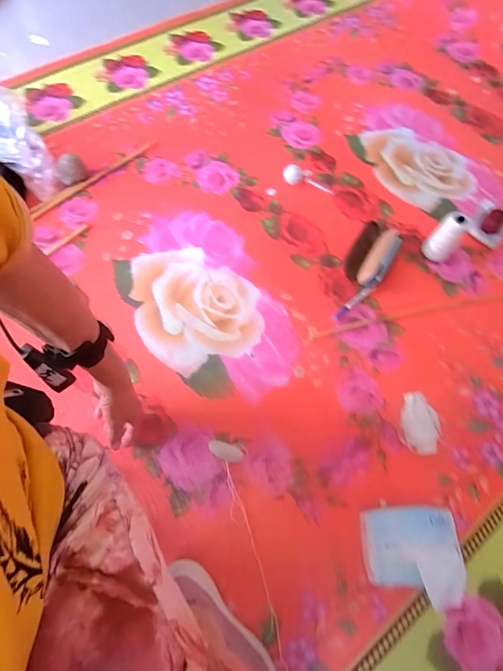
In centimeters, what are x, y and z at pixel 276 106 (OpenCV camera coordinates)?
(7.0, -64.2, 101.7)

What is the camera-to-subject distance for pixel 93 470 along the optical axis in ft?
1.145

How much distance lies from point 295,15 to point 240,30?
0.628 ft

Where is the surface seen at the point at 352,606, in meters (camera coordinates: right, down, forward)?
(0.151, 0.404, 0.541)

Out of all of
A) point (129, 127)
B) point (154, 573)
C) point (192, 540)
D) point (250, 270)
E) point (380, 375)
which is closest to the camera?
point (154, 573)

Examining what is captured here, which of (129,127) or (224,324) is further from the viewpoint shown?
(129,127)

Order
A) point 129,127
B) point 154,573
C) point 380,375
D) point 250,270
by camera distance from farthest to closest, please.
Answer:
point 129,127 > point 250,270 > point 380,375 > point 154,573

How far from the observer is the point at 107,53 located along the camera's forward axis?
3.554 feet

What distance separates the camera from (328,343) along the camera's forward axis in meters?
0.716

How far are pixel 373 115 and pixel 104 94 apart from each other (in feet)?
2.459

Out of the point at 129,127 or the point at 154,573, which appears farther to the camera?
the point at 129,127

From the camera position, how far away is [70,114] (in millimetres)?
976

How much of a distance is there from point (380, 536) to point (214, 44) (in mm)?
1387

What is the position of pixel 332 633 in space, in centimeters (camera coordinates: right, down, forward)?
(11.8, 43.1, 52.5)

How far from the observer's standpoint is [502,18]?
1145mm

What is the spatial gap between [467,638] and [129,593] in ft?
1.825

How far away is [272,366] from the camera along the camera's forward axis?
2.281 feet

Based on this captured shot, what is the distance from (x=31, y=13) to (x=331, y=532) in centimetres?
214.8

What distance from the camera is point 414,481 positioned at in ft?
2.027

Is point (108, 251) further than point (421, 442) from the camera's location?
Yes

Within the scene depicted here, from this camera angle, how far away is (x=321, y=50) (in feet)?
3.760

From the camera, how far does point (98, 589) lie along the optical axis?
25.9 cm

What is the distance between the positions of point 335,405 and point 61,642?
1.717ft
